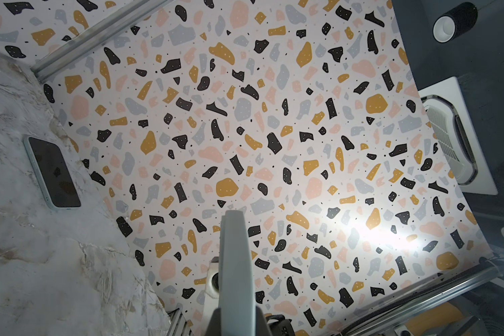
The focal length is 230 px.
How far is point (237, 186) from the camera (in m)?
0.681
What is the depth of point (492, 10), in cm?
194.1
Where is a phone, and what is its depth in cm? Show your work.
Pixel: (45, 154)
Edge pixels: (38, 139), (66, 209)
Size in the image = sqrt((66 - 38)^2 + (209 - 139)^2) = 75 px
Real size: about 14.9 cm
Distance from the camera = focal length * real size / size in the image = 230 * 14.9 / 75 = 45.7 cm
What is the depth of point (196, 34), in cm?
61.9
